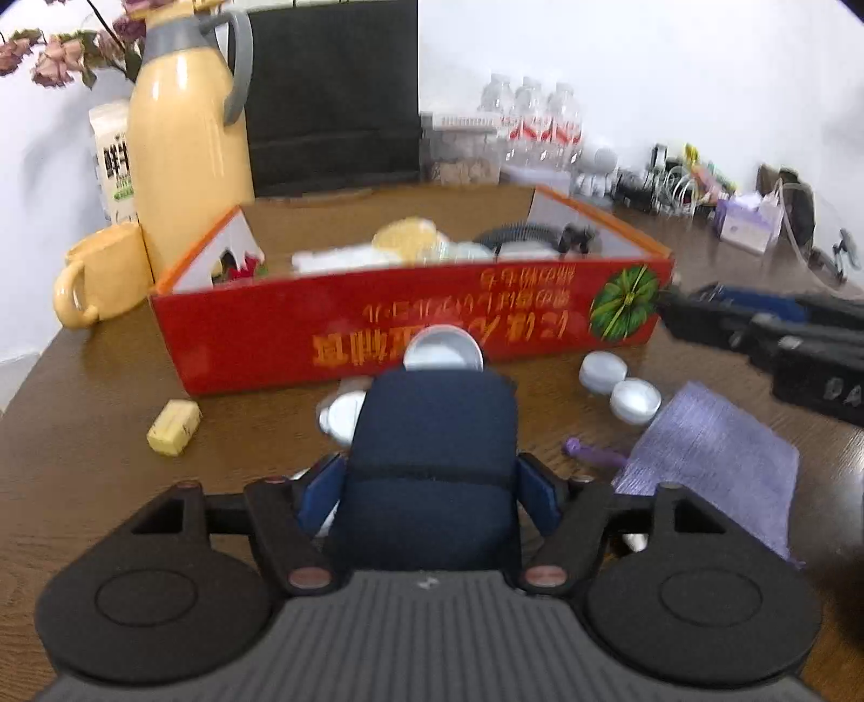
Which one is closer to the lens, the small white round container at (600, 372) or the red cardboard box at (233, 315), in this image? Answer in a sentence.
For the small white round container at (600, 372) versus the red cardboard box at (233, 315), closer to the camera is the red cardboard box.
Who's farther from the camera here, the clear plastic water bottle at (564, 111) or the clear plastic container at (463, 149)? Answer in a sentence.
Between the clear plastic water bottle at (564, 111) and the clear plastic container at (463, 149), the one lying at greater depth is the clear plastic water bottle.
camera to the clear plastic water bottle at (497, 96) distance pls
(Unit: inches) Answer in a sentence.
The depth of the clear plastic water bottle at (497, 96) is 22 inches.
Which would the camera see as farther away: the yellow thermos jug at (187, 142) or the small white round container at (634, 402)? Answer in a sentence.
Of the yellow thermos jug at (187, 142) and the small white round container at (634, 402), the one with the larger depth is the yellow thermos jug.
